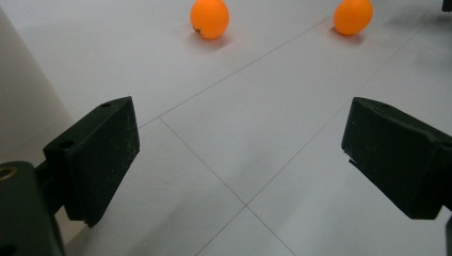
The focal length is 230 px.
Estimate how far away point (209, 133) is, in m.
0.172
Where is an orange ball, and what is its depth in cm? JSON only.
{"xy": [209, 14], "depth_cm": 22.3}
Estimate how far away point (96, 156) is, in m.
0.068
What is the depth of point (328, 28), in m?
0.287
